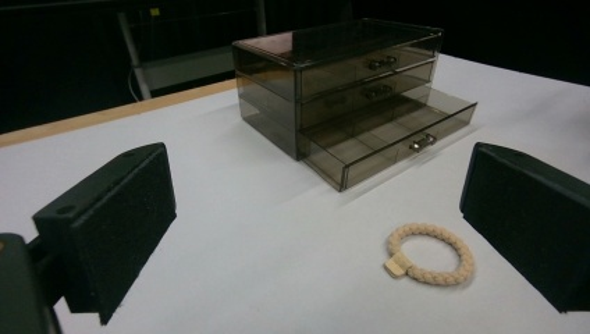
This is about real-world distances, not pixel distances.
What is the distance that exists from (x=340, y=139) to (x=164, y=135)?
22.5 centimetres

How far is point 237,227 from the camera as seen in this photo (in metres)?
0.261

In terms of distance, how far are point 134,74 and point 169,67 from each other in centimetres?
18.3

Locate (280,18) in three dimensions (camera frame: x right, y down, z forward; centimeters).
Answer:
(-11.0, -110.2, 223.5)

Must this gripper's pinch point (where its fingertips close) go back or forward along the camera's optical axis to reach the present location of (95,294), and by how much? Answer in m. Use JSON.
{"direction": "back", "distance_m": 0.052}

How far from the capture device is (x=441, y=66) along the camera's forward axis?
1.919 ft

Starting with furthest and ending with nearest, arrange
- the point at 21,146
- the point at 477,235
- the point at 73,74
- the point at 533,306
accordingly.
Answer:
the point at 73,74 → the point at 21,146 → the point at 477,235 → the point at 533,306

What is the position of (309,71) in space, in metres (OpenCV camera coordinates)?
(0.014, -0.090, 0.285)

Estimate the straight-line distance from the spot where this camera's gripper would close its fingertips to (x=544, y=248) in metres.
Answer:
0.066

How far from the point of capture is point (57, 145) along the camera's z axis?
38.0 cm

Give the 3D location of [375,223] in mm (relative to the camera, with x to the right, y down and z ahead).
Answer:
(69, 48, 259)

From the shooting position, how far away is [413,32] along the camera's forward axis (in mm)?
401

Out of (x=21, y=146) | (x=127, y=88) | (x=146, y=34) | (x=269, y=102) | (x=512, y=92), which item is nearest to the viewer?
(x=269, y=102)

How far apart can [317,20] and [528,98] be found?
2.190 m

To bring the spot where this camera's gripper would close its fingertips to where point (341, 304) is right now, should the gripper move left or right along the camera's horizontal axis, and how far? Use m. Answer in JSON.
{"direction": "right", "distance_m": 0.021}

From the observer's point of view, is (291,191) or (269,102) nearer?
(291,191)

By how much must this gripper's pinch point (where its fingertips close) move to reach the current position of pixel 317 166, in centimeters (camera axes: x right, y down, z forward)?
(1.4, -0.3, 20.7)

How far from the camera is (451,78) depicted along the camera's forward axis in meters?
0.529

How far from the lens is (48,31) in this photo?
126.9 cm

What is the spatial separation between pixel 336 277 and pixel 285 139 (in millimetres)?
166

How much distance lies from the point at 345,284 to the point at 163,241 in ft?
0.497

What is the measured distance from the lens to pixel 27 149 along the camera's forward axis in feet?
1.225

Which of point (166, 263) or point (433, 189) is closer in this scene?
point (166, 263)

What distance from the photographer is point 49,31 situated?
1.273 m

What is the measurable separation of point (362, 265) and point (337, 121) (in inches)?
6.72

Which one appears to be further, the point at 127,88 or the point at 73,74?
the point at 127,88

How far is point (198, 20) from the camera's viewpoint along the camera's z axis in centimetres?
192.1
